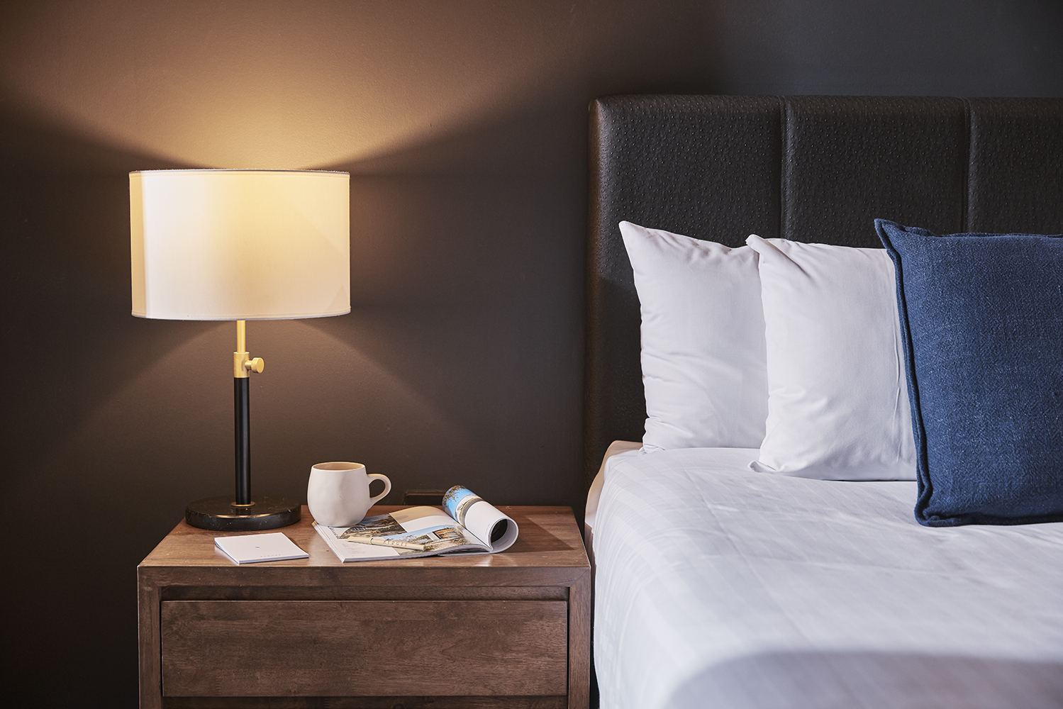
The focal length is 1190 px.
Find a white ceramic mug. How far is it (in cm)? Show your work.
Pixel: (341, 492)
Endpoints: (306, 500), (390, 481)
Span in the image = sqrt((390 - 306)^2 + (500 - 481)^2) = 86 px
True span: about 13.4 cm
Depth = focal length * true span / span in the image = 1190 * 13.4 / 86 = 185.4 cm
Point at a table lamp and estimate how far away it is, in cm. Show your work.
Pixel: (242, 278)
Endpoints: (238, 170), (248, 527)
Span in the image = sqrt((248 - 238)^2 + (527 - 170)^2) = 357 px
True span: about 53.5 cm
Depth = focal length * true span / span in the image = 1190 * 53.5 / 357 = 178.3 cm
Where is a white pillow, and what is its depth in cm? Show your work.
Pixel: (833, 364)
Endpoints: (814, 244), (850, 478)
Span in the image = sqrt((850 - 814)^2 + (478 - 244)^2) = 237 px
True span: about 33.7 cm
Depth = focal length * true span / span in the image = 1190 * 33.7 / 237 = 169.2 cm
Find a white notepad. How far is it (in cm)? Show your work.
Pixel: (259, 547)
Endpoints: (214, 542), (309, 555)
Span in the image = sqrt((309 - 214)^2 + (555 - 542)^2) = 96 px
True span: about 14.4 cm
Depth = focal length * true span / span in the image = 1190 * 14.4 / 96 = 178.5 cm
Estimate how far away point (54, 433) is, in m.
2.104
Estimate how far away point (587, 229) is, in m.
2.102
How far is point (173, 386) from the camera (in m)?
2.112
